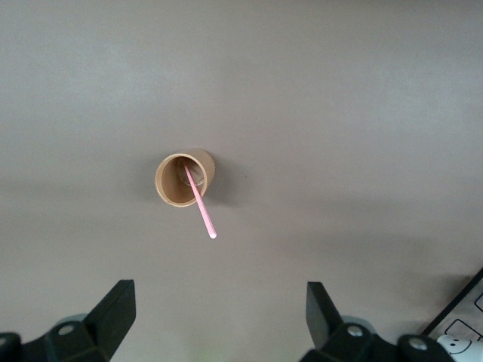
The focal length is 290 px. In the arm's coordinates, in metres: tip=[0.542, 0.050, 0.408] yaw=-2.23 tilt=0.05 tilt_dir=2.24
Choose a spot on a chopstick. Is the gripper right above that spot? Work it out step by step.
Chopstick: at (203, 212)
Spot straight below the gripper: (238, 178)
Gap right in the picture ≈ -0.047 m
Gap up in the picture ≈ -0.023 m
Picture right, in the arm's axes = (cos(yaw), sin(yaw)) = (cos(-2.23), sin(-2.23)) = (-0.612, -0.790)
Picture up, in the arm's axes = (-sin(yaw), cos(yaw)) = (0.790, -0.612)
Move = gap right × picture right + gap up × picture up = -0.047 × (-0.612, -0.790) + (-0.023) × (0.790, -0.612) = (0.011, 0.051) m
Target = tip + move = (0.542, 0.050) + (0.011, 0.051) = (0.553, 0.101) m
Length of the move = √(0.011² + 0.051²) = 0.052 m
Lined up (within 0.02 m)? 0.052 ≥ 0.02, so no
